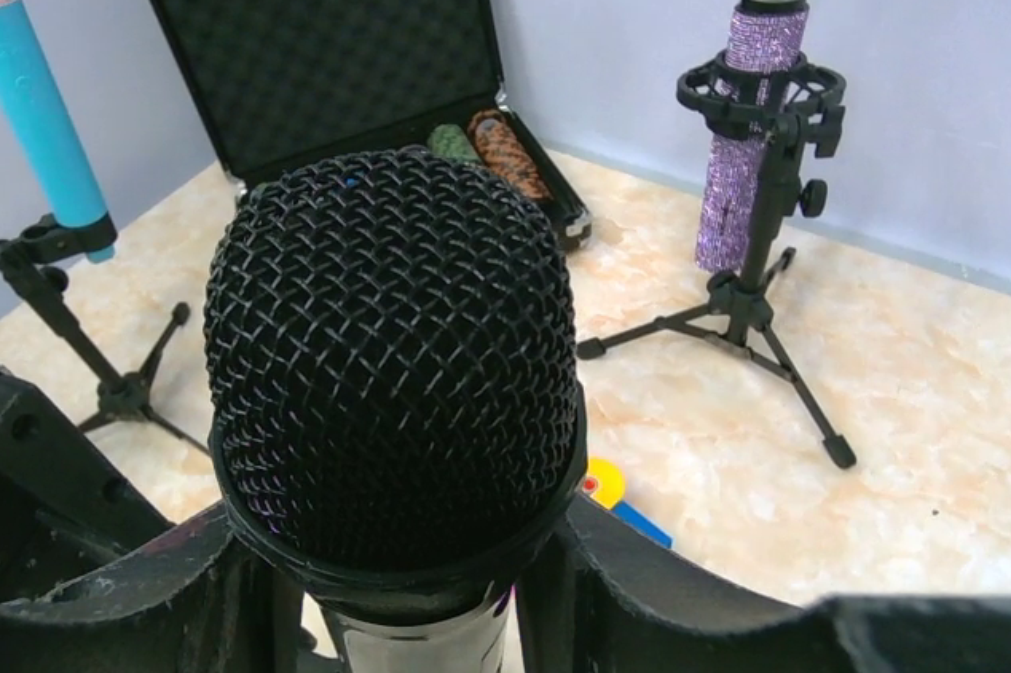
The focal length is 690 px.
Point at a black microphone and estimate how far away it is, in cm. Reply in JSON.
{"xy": [399, 429], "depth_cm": 7.5}
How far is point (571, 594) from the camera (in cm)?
8.8
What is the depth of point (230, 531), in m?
0.093
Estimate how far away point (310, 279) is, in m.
0.075
